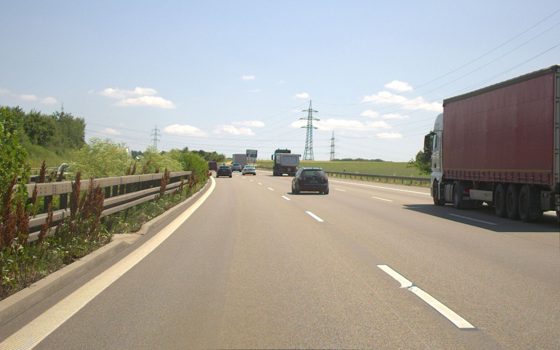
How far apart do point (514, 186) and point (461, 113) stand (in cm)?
717

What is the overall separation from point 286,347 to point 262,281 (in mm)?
5042

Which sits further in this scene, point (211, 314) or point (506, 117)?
point (506, 117)

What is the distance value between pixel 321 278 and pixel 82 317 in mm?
4634

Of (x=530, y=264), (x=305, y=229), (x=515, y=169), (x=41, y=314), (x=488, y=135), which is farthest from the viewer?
(x=488, y=135)

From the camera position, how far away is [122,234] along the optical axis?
711 inches

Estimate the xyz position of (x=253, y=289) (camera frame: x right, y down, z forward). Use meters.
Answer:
(-0.31, 1.47, 12.54)

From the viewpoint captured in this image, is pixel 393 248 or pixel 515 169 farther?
pixel 515 169

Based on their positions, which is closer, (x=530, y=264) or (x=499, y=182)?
(x=530, y=264)

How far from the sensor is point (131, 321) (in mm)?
9831

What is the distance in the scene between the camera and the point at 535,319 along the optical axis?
10239mm

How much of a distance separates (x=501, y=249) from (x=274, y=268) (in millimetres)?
5871

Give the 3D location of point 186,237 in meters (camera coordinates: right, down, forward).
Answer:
(-1.97, 1.42, 21.55)

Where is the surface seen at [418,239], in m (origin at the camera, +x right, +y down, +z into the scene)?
(2.96, 1.43, 21.06)

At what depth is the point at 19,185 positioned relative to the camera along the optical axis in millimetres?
11102

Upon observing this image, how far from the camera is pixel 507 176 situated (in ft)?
97.7

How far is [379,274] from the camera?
14.5 meters

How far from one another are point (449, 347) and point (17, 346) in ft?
12.1

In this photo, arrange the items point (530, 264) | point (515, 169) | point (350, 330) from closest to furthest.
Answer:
point (350, 330), point (530, 264), point (515, 169)

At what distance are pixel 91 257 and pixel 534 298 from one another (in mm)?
6737

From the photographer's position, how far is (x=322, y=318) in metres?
10.3

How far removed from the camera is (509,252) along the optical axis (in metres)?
18.3

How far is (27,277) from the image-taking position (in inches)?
444
